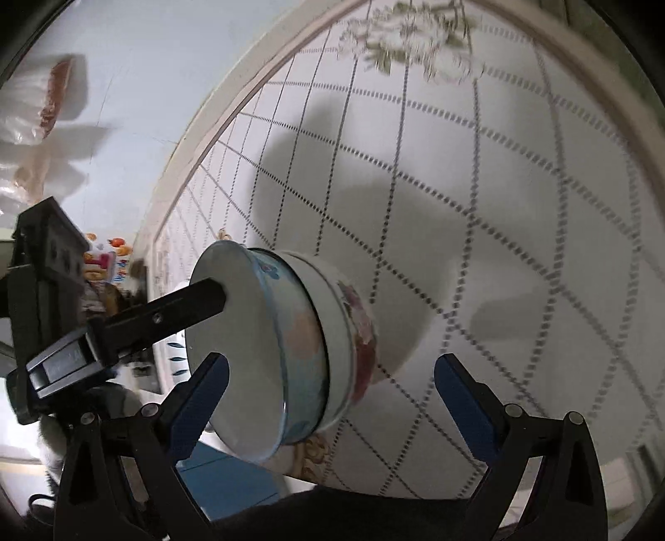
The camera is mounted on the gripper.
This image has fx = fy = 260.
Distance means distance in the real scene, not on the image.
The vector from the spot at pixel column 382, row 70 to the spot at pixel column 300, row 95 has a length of 4 inches.
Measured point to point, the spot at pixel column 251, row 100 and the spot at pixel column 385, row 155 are 10 inches apart.
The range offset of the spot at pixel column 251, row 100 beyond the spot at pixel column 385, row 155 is 5 inches.
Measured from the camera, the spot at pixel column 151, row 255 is 24 inches away.
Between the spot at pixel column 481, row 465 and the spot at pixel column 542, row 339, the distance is 3 inches.
